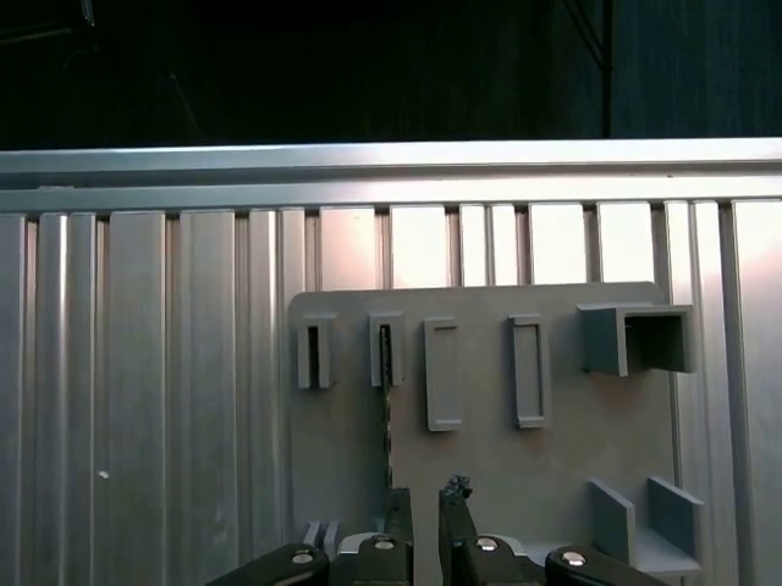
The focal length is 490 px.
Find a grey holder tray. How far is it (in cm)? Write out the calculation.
Location: (530, 391)
Edges: (292, 429), (673, 429)
Size in pixels = 673 - 292 = 381 px
Actual size ≈ 20.9 cm
Distance from the camera = focal length × actual size / size in pixels = 490 × 20.9 / 381 = 26.9 cm
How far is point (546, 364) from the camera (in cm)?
25.4
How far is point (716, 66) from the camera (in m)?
1.12
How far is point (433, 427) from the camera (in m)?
0.25
